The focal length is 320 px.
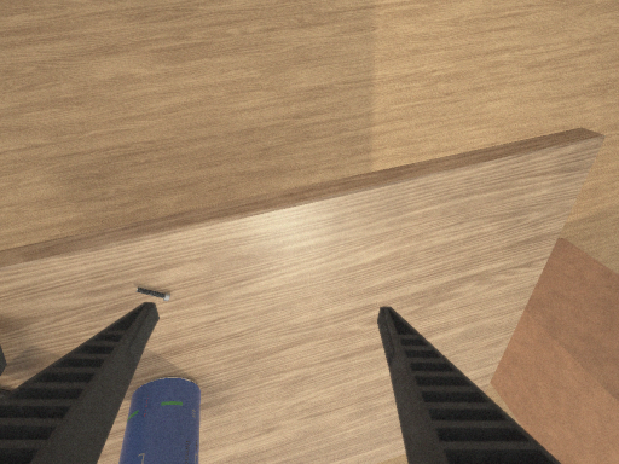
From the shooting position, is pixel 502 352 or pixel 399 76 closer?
pixel 502 352

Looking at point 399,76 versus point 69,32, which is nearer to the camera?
point 69,32

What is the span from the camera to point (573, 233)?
5.433 feet

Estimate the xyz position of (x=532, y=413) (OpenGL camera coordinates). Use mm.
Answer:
(993, -810, -1420)

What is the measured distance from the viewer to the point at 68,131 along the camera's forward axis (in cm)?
83.7

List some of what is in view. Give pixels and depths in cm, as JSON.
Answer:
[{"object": "bolt", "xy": [155, 294], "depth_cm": 28.2}, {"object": "can", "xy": [163, 423], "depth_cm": 31.5}]

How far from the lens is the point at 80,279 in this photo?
26.2 centimetres

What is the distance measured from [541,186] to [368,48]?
0.743 m

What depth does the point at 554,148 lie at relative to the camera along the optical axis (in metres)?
0.309

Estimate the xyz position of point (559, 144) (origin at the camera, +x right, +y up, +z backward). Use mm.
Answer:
(244, 86, -312)

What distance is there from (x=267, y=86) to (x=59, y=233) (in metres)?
0.781

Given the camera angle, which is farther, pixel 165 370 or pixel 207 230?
pixel 165 370

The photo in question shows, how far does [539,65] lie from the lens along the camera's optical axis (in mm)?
1064

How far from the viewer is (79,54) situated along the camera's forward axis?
754mm

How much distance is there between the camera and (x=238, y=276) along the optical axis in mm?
302

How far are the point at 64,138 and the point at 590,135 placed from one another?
42.43 inches

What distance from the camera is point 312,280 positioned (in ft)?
1.082

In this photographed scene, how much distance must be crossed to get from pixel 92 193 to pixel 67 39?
0.401 meters
